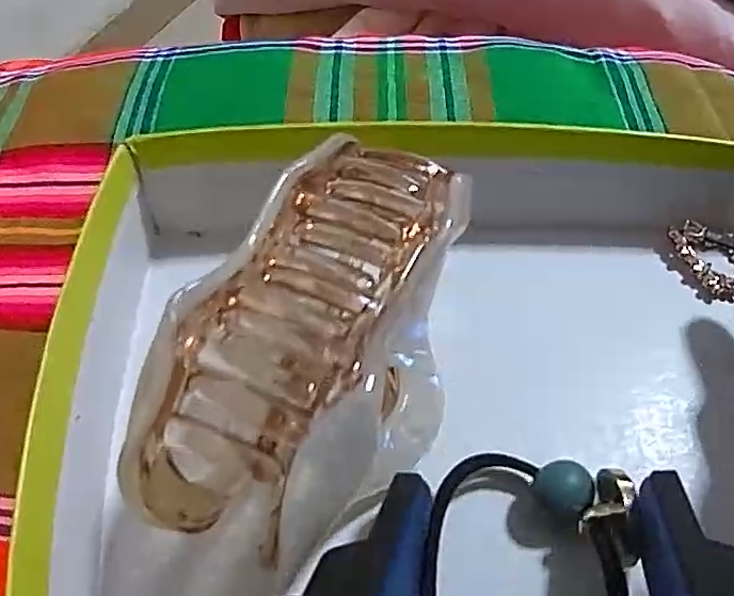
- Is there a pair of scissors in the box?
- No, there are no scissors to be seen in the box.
- Where along the depth axis is the point at (695, 250), counting from the camera?
- 0.166 meters
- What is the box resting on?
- A colourful plaid cloth
- Need depth of point (689, 351) from the camera.
- 0.149 meters
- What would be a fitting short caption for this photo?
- Hair accessories in a shallow box
- How far does the teal bead at (564, 488) lie from the point of view of this shot?
- 0.122 meters
